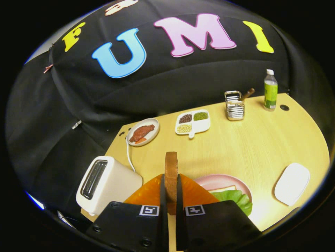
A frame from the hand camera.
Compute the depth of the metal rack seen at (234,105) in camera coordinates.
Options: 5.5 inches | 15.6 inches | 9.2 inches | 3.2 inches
15.6 inches
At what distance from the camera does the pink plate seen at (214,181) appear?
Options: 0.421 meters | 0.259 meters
0.259 meters
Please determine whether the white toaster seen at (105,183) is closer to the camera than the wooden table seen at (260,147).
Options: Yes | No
Yes
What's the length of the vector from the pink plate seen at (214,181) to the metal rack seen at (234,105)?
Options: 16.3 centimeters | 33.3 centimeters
33.3 centimeters
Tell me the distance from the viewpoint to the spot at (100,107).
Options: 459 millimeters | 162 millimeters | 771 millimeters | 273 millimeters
771 millimeters
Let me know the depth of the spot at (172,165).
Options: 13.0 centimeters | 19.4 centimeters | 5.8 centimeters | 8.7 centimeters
13.0 centimeters
